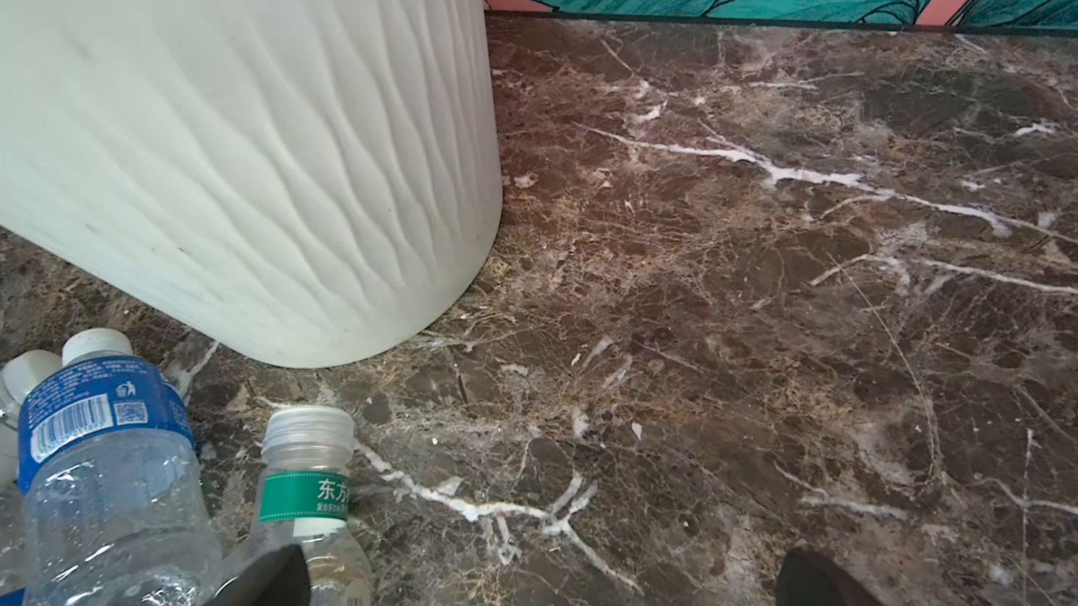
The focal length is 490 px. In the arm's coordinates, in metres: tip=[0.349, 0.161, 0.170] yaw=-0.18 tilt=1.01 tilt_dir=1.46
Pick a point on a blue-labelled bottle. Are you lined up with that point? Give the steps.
Blue-labelled bottle: pixel (122, 545)
Where the gripper would land if lowered vertically: (568, 598)
Offset right in the image ≈ -0.169 m
Offset up in the image ≈ 0.017 m
Image right, in the arm's axes = (cos(yaw), sin(yaw)) = (cos(-0.18), sin(-0.18)) = (0.984, -0.179)
Image up, in the arm's axes = (-sin(yaw), cos(yaw)) = (0.179, 0.984)
Move = offset right × image right + offset up × image up = -0.169 × (0.984, -0.179) + 0.017 × (0.179, 0.984) = (-0.163, 0.047) m
New position = tip + move = (0.349, 0.161) + (-0.163, 0.047) = (0.186, 0.208) m
Distance to move = √((-0.163)² + 0.047²) = 0.170 m
Lined up (within 0.02 m)? 0.170 ≥ 0.02, so no
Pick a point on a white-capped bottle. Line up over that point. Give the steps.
White-capped bottle: pixel (310, 440)
Where the gripper would land if lowered vertically: (568, 598)
Offset right in the image ≈ -0.115 m
Offset up in the image ≈ 0.060 m
Image right, in the arm's axes = (cos(yaw), sin(yaw)) = (cos(-0.18), sin(-0.18)) = (0.984, -0.179)
Image up, in the arm's axes = (-sin(yaw), cos(yaw)) = (0.179, 0.984)
Move = offset right × image right + offset up × image up = -0.115 × (0.984, -0.179) + 0.060 × (0.179, 0.984) = (-0.102, 0.080) m
New position = tip + move = (0.349, 0.161) + (-0.102, 0.080) = (0.247, 0.241) m
Distance to move = √((-0.102)² + 0.080²) = 0.130 m
Lined up to begin with (within 0.02 m)? 0.130 ≥ 0.02, so no
